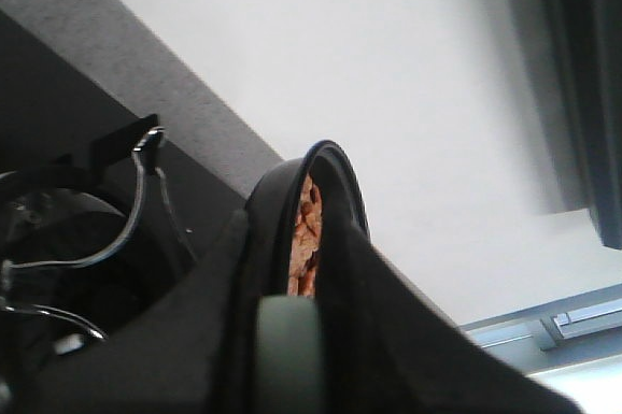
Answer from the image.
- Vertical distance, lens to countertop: 9.5 inches.
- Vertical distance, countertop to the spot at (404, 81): 6.6 inches.
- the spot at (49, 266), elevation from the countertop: 1.6 inches.
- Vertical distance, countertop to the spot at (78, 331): 1.5 inches.
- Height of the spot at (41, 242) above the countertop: 1.3 inches.
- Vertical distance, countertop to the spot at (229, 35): 2.2 inches.
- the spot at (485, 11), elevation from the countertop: 10.2 inches.
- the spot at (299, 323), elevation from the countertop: 7.8 inches.
